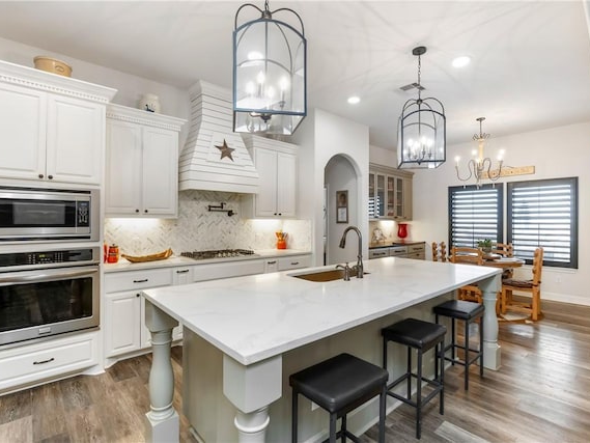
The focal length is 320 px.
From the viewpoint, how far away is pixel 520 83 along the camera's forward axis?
146 inches

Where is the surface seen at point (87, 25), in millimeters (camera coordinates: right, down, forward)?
(-1719, -1622, 2611)

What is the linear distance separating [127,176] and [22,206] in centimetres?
96

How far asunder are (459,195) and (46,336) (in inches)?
269

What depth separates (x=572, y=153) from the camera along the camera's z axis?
5304mm

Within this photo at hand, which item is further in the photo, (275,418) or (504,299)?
(504,299)

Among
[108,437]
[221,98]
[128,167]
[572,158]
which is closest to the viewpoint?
[108,437]

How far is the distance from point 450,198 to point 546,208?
1575mm

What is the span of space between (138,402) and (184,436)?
612 millimetres

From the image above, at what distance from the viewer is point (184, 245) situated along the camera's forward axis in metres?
3.97

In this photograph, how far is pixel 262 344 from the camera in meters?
1.19

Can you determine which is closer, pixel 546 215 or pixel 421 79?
pixel 421 79

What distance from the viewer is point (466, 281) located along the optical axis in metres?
2.41

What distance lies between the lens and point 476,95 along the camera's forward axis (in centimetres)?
409

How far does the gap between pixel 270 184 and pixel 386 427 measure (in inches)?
123

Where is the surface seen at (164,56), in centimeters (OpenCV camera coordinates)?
(-129, -162, 312)

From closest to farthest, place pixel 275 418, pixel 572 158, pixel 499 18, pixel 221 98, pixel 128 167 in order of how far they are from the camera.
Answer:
pixel 275 418 → pixel 499 18 → pixel 128 167 → pixel 221 98 → pixel 572 158

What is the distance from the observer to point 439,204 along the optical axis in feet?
22.5

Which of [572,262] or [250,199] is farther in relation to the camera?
[572,262]

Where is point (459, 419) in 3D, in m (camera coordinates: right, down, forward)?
(1.13, 1.37, 2.23)

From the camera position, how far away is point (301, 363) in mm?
1778

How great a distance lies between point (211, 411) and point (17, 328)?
5.83 feet

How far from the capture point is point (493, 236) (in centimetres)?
611
